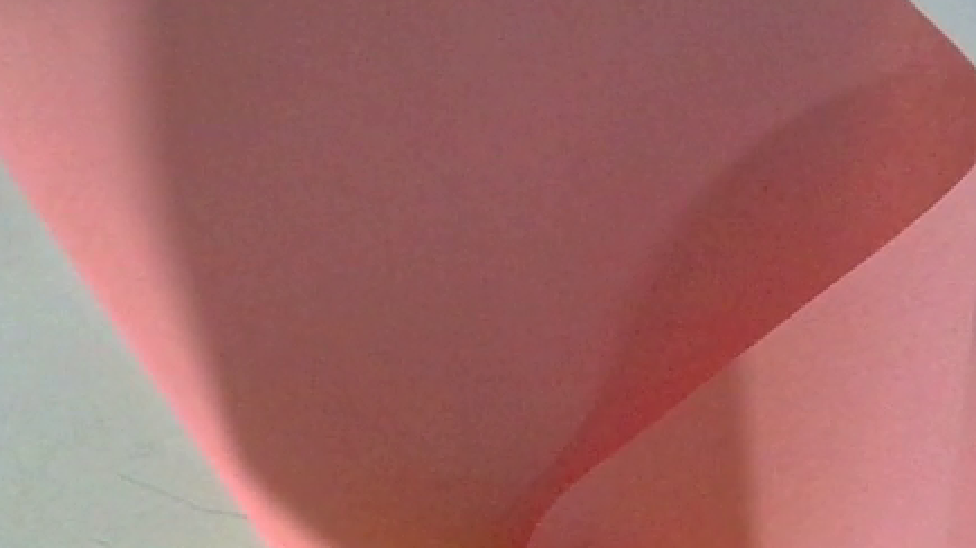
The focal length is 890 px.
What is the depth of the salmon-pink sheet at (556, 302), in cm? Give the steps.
Physical size ≈ 10.1 cm
Opposite edges: (252, 513), (942, 36)
Size in the image = √((942 - 252)² + (513 - 36)²) = 839 px
Depth = focal length · physical size / size in the image = 890 · 10.1 / 839 = 10.7 cm
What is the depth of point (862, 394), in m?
0.106
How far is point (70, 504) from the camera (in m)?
0.096
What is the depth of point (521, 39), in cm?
10.5
